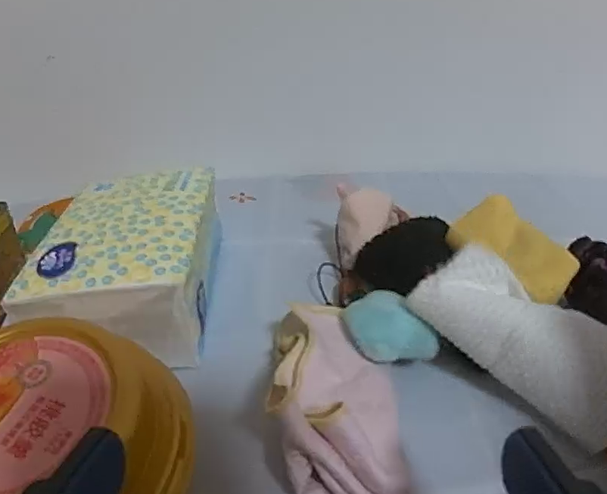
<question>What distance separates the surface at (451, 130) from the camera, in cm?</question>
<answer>42.5 centimetres</answer>
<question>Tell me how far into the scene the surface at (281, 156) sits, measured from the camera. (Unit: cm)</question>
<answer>43.5 centimetres</answer>
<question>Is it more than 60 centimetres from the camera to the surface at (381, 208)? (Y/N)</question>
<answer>N</answer>
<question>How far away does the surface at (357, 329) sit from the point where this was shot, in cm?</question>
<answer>20.0 centimetres</answer>
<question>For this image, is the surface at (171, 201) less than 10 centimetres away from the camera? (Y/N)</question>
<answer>N</answer>
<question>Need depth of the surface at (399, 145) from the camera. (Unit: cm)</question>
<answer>43.3 centimetres</answer>
